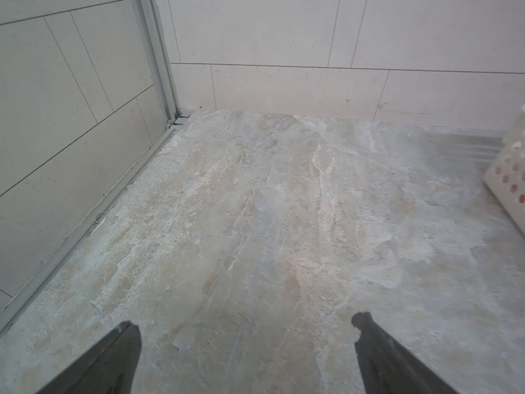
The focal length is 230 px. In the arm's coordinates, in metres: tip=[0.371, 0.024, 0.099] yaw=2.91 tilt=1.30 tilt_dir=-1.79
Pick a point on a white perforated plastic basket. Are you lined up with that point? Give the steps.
White perforated plastic basket: at (516, 180)
Spot straight below the gripper: (256, 379)
Error right in the picture: about 0.266 m
Error up in the picture: about 0.144 m
Picture right, in the arm's axes = (cos(yaw), sin(yaw)) = (cos(2.91), sin(2.91)) = (-0.973, 0.230)
Picture up, in the arm's axes = (-sin(yaw), cos(yaw)) = (-0.230, -0.973)
Move = error right * picture right + error up * picture up = 0.266 * (-0.973, 0.230) + 0.144 * (-0.230, -0.973) = (-0.292, -0.079) m
Target = tip + move = (0.371, 0.024) + (-0.292, -0.079) = (0.079, -0.055) m
Length of the move = sqrt((-0.292)^2 + (-0.079)^2) = 0.302 m
Lined up (within 0.02 m)? 0.302 >= 0.02, so no
